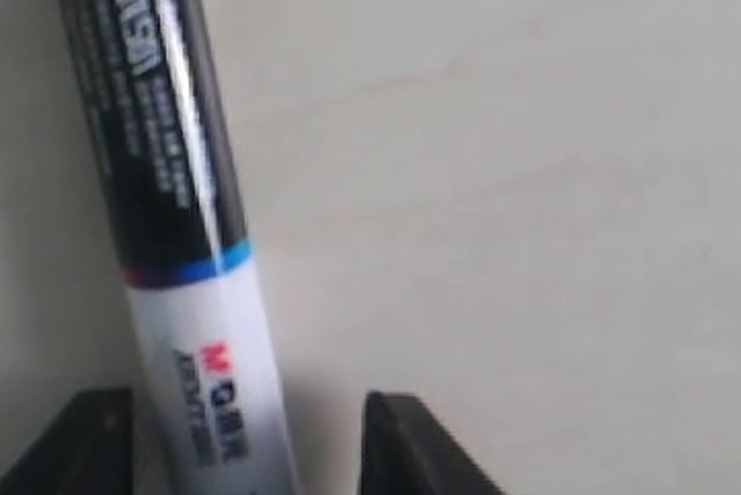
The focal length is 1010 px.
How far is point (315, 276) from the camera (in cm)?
12.1
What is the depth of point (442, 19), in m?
0.114
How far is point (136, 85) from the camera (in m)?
0.102
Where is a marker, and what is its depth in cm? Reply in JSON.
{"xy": [177, 222], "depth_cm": 10.6}
